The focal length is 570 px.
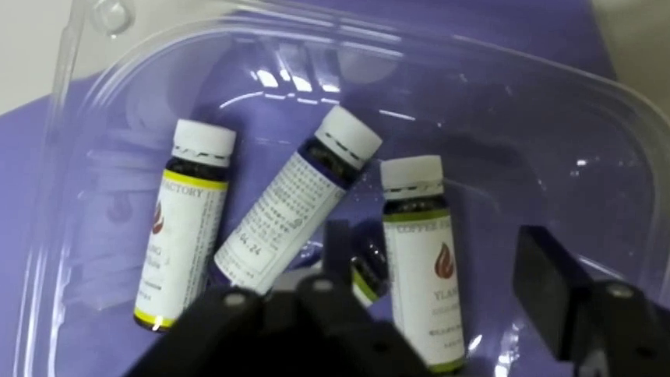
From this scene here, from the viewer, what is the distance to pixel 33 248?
0.236 m

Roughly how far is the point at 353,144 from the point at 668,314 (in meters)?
0.107

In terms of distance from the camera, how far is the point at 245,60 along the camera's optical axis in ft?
0.724

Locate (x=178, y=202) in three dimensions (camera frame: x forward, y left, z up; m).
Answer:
(0.210, 0.058, -0.005)

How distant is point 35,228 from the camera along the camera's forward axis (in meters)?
0.235

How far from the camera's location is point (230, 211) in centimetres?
22.4

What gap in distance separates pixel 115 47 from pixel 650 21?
0.659 ft

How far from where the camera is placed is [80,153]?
0.230m

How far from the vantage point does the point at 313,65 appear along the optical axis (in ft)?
0.716

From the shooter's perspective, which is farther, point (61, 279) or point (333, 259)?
point (61, 279)

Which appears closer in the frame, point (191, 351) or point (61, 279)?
point (191, 351)

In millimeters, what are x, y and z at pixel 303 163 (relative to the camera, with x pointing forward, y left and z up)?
(197, 11, 8)

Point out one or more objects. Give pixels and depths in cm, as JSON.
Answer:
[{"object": "bottle", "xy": [372, 258], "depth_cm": 21.2}, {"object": "labels", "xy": [282, 218], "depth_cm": 20.1}]

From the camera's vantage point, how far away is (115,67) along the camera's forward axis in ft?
0.744

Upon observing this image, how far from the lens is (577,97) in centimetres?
21.0

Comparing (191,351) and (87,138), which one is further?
(87,138)

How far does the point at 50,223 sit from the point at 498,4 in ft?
0.646

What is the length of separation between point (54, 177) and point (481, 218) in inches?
6.72
